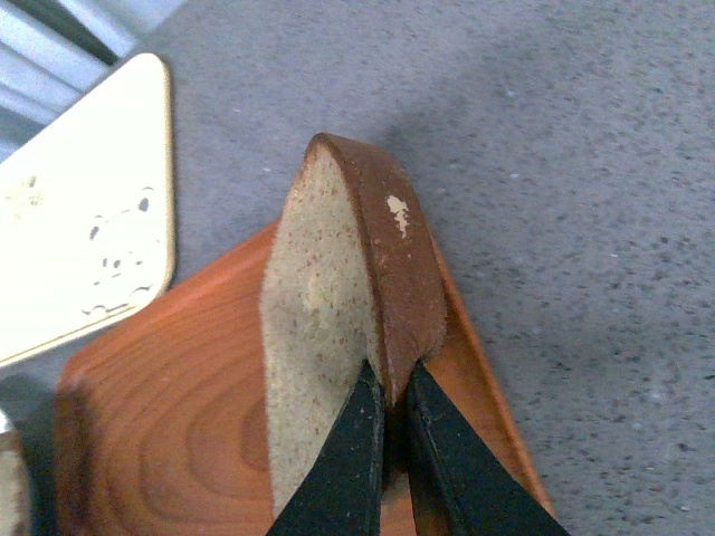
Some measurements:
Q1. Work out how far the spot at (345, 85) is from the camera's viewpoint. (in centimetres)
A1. 26.5

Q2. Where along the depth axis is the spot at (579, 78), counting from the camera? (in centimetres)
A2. 19.5

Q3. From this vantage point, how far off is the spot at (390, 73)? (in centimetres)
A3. 25.0

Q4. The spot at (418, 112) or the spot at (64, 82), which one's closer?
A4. spot at (418, 112)

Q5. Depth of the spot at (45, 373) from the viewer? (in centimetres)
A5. 36.2

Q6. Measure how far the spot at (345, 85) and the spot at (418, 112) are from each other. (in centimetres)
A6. 5.7

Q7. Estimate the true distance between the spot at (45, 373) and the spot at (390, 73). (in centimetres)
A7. 35.6

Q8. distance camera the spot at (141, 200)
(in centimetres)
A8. 34.6

